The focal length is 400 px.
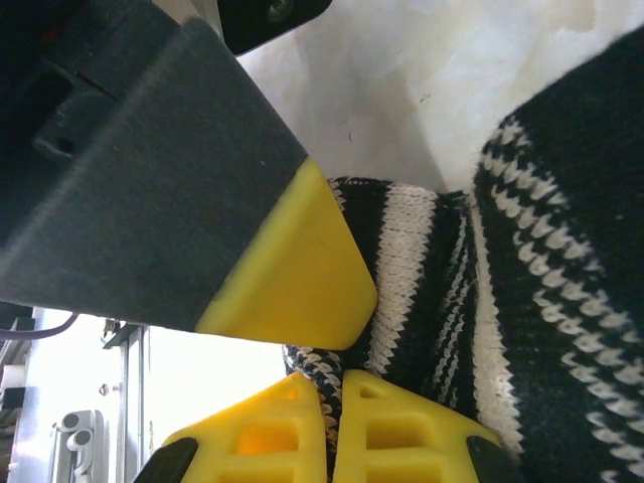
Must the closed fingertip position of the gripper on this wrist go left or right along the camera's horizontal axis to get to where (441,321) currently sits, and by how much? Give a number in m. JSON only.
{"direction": "right", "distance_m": 0.026}

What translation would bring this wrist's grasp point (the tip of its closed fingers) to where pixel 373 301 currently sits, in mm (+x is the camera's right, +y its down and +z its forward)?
(11, -23, -2)

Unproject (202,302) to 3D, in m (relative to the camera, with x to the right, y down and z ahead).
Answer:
(-0.019, 0.009, 0.064)

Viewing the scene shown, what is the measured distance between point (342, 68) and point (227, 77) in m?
0.103

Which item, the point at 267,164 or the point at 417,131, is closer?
the point at 267,164

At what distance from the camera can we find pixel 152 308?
61mm

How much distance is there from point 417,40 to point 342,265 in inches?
3.41

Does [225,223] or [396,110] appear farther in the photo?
[396,110]

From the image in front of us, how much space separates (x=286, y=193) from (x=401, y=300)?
39 mm

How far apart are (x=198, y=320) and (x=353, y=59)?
0.389ft

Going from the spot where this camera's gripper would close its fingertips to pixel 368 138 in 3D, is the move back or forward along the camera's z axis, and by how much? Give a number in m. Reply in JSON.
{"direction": "forward", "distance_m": 0.039}

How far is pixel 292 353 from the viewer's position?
0.096m

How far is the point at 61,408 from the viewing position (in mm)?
412

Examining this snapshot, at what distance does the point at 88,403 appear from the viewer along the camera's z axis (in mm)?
337

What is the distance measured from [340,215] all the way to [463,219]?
0.035 m

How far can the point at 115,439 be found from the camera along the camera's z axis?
0.265 m

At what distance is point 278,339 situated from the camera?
7.2 centimetres

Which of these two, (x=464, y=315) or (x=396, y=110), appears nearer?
(x=464, y=315)

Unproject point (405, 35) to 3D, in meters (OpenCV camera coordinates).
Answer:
(0.027, -0.068, 0.128)

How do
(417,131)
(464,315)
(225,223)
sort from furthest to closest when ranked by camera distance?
(417,131) > (464,315) > (225,223)

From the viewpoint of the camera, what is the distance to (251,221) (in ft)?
0.212

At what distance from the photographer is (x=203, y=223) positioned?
0.201 feet

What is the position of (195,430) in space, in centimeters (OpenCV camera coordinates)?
(-2.1, 3.0, 6.5)

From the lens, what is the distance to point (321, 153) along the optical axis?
150mm

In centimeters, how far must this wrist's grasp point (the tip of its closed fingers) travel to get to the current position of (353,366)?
1.0

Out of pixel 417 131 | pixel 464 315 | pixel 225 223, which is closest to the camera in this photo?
pixel 225 223
